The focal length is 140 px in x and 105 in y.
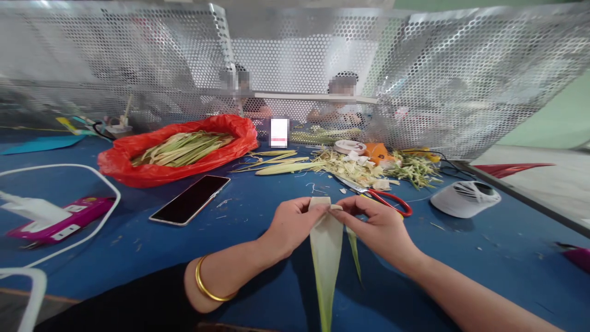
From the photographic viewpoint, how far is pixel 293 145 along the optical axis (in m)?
0.642

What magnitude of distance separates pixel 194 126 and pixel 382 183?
0.651 metres

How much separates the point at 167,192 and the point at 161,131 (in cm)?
24.2

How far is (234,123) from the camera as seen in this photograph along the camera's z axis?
0.466 metres

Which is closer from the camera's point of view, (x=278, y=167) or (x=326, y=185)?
(x=326, y=185)

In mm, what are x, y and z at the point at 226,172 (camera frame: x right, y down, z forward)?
(-196, 27, 427)

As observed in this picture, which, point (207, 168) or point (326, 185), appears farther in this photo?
point (326, 185)

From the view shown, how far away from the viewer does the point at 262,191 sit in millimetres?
363

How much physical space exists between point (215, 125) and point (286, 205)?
498 mm

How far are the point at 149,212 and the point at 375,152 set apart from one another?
2.056ft

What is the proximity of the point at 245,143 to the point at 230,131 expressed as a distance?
0.153 metres

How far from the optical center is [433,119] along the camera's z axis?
49.0cm

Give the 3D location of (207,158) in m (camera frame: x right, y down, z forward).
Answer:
(-0.225, -0.025, 0.381)

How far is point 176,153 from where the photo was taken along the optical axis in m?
0.392

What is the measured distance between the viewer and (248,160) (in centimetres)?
50.6

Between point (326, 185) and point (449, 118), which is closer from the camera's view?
point (326, 185)

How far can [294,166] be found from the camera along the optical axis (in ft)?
1.469

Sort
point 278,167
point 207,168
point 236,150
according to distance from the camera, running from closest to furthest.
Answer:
1. point 207,168
2. point 236,150
3. point 278,167

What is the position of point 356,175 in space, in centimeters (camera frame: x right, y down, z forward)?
(18.8, 3.7, 41.7)

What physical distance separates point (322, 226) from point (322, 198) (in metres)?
0.056

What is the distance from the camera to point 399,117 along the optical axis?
0.498 metres

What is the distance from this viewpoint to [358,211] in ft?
0.783

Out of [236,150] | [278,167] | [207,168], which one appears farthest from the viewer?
[278,167]
